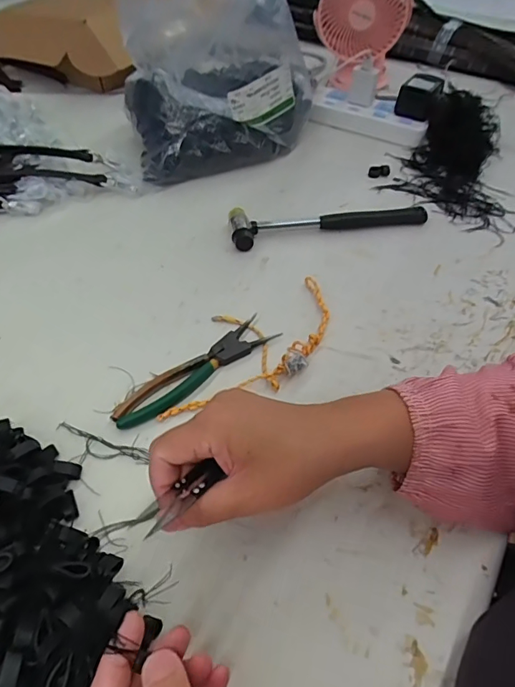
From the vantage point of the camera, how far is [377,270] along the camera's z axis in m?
0.522

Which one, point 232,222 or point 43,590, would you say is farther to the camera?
point 232,222

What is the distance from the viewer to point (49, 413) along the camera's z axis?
1.273 ft

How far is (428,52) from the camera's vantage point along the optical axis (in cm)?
97.2

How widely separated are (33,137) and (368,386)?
1.909 feet

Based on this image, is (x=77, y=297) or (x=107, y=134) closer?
(x=77, y=297)

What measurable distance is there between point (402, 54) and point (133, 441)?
1013 millimetres

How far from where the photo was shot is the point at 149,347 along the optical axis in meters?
0.441

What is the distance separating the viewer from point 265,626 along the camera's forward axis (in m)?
0.284

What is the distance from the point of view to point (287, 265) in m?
0.527

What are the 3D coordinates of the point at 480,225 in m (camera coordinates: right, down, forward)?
(0.279, -0.148, 0.584)

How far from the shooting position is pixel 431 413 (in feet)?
0.944

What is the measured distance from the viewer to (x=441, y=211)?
60.0cm

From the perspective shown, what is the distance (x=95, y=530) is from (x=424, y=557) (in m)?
0.224

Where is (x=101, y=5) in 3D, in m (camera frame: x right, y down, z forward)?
(-0.239, -0.517, 0.715)

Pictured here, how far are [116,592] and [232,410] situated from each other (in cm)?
12.8

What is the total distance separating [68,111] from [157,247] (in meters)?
0.379

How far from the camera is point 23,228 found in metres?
0.565

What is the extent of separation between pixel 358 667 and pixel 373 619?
0.090ft

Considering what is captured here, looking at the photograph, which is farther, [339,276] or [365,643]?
[339,276]

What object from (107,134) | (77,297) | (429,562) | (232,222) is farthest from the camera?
(107,134)

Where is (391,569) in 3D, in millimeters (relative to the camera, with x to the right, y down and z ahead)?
(88, 148, 307)

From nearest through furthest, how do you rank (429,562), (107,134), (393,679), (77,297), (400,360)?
(393,679), (429,562), (400,360), (77,297), (107,134)
